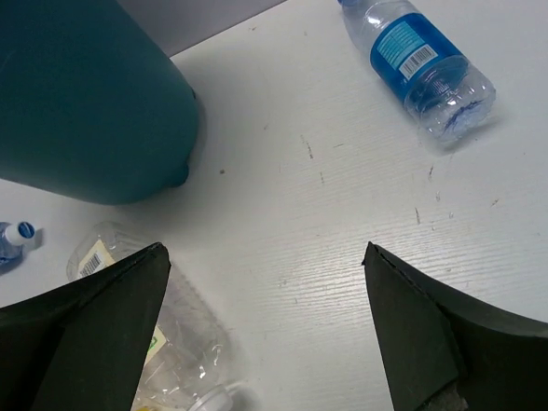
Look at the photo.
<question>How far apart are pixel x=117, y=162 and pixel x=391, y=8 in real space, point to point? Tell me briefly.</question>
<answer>I get 0.307 metres.</answer>
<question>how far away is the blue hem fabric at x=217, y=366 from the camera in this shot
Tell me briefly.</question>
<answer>The camera can't see the blue hem fabric from here.</answer>
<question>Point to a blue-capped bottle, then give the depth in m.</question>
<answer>x=417, y=58, 0.309 metres</answer>
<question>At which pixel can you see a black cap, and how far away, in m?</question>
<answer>I don't see any black cap in this image.</answer>
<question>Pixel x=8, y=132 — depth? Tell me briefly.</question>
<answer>Approximately 0.289 metres.</answer>
